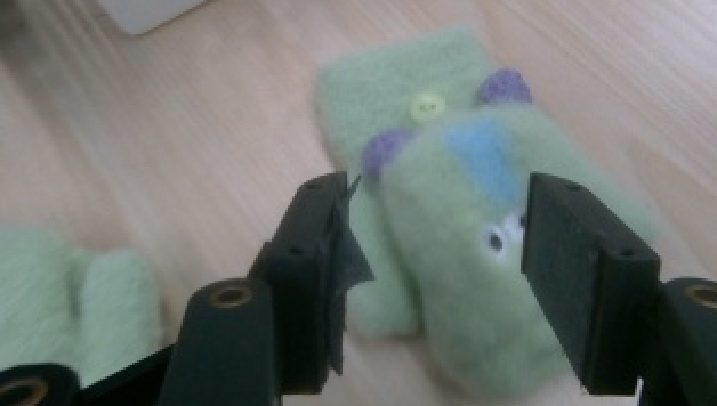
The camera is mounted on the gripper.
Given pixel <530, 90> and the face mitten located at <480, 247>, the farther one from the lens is pixel <530, 90>.
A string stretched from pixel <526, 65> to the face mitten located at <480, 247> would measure 82 mm.
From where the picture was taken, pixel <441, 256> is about 125 mm away.
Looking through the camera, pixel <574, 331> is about 76 mm away.
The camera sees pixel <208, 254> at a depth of 155 mm.
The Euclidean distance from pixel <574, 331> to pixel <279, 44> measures 145 mm.
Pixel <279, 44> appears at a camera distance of 181 mm.
